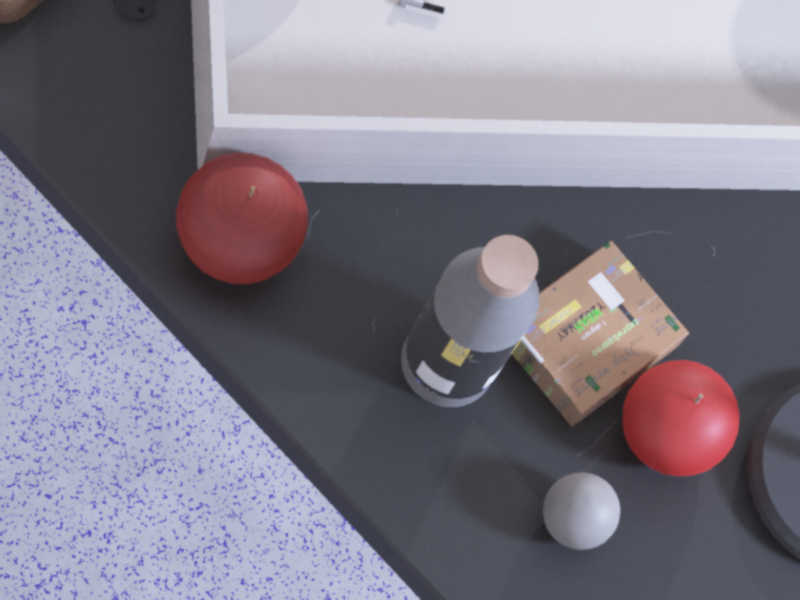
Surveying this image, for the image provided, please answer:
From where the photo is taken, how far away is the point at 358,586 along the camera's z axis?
2.452 m

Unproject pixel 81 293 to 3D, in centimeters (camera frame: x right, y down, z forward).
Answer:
(-29.5, -0.6, 250.0)

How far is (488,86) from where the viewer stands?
1.609 metres

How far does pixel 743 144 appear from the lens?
61.28 inches

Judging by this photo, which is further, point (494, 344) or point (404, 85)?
point (404, 85)

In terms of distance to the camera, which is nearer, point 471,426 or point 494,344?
point 494,344

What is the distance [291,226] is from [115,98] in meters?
0.147

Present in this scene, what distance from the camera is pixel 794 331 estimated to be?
1.594m

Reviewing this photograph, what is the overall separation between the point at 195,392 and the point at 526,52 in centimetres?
93.4

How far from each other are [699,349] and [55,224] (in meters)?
1.069

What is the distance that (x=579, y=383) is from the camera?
1.529 m

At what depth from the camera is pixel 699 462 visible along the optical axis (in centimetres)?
150.7

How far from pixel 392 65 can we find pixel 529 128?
11.8 centimetres

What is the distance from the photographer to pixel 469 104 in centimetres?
160.3

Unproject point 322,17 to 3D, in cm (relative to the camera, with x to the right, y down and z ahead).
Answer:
(-4.6, -16.8, 160.5)

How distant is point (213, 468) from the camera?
97.05 inches

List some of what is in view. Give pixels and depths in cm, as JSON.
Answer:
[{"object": "ball", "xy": [581, 511], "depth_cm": 148.5}, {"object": "bottle", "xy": [472, 322], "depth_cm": 142.7}]
